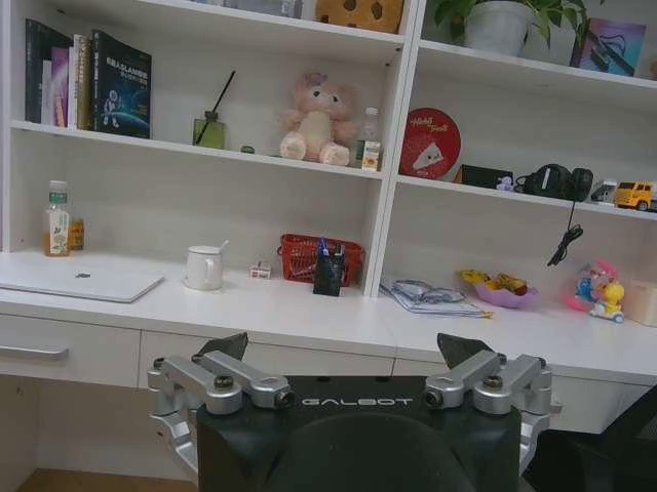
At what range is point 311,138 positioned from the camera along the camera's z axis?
114.7 cm

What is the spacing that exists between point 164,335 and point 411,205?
875 millimetres

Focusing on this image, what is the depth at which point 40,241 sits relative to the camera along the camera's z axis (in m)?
1.19

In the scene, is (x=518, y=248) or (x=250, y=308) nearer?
(x=250, y=308)

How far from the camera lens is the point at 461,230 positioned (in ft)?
4.44

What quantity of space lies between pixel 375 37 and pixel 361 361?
794 millimetres

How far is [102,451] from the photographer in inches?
52.90

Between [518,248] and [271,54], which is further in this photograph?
[518,248]

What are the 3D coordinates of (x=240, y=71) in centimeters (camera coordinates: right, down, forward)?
(-25.4, -54.9, 123.0)

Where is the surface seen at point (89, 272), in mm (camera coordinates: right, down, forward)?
(-556, 55, 950)

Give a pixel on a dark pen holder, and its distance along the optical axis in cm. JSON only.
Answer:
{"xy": [329, 273], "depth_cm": 107.8}

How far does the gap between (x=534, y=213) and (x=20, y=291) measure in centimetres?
145.0

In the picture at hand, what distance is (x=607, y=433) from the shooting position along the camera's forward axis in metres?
0.85

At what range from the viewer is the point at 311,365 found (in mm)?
798

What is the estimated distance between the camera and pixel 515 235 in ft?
4.48

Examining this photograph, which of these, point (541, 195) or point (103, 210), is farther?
point (103, 210)

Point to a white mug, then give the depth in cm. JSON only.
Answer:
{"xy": [203, 267], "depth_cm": 96.6}

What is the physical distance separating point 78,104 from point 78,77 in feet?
0.22

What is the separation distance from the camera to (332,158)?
1.10 m
